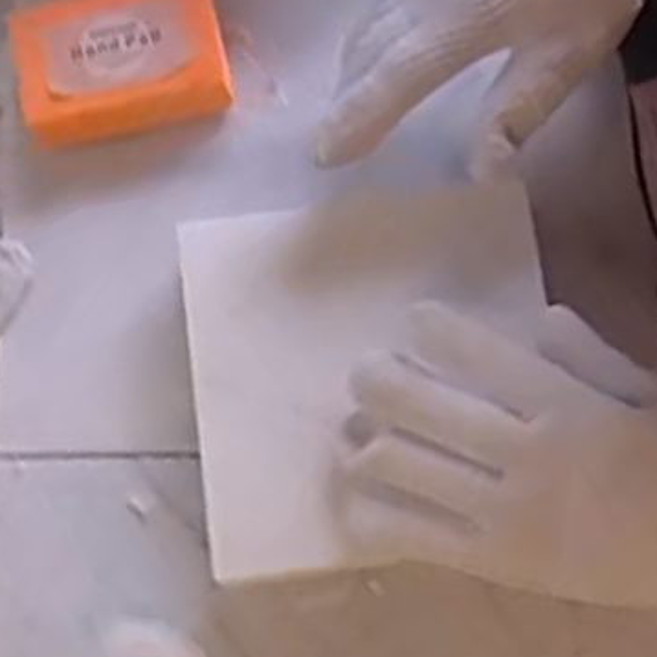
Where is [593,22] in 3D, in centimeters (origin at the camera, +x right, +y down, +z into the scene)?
(10.2, -11.7, 45.3)

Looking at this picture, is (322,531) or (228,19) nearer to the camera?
(322,531)

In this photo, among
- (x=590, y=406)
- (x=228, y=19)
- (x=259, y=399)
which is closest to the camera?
(x=590, y=406)

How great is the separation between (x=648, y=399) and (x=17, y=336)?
0.923 feet

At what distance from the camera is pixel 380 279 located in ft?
1.642

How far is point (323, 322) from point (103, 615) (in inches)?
6.37

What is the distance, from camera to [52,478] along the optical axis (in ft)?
1.778

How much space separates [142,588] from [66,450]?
0.231 feet

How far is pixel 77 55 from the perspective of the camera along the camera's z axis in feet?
1.787

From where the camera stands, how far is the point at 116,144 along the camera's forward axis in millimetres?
569

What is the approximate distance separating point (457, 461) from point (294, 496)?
0.238ft

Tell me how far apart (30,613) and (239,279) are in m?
0.174

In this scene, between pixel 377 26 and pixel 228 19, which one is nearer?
pixel 377 26

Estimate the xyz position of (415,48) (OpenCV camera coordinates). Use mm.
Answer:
(34, -109, 465)

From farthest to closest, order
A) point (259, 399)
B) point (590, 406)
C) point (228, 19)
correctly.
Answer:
point (228, 19), point (259, 399), point (590, 406)

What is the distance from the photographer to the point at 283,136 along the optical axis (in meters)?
0.558

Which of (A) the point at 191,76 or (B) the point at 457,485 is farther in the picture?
(A) the point at 191,76

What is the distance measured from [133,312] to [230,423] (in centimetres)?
8.4

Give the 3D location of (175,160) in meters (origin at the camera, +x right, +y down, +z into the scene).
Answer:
(-0.072, -0.079, 0.566)

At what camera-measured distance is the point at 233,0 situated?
576 mm

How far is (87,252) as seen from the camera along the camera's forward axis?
21.60 inches

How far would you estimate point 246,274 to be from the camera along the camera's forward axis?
50.5 centimetres

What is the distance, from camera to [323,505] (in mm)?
492
